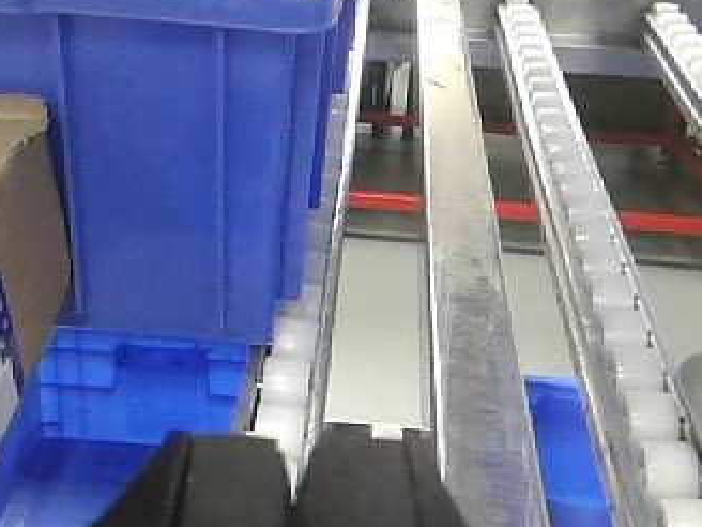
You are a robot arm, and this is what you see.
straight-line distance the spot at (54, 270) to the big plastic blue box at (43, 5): 11.1 cm.
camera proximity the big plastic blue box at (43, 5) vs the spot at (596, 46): The big plastic blue box at (43, 5).
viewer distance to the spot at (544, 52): 94.4 cm.
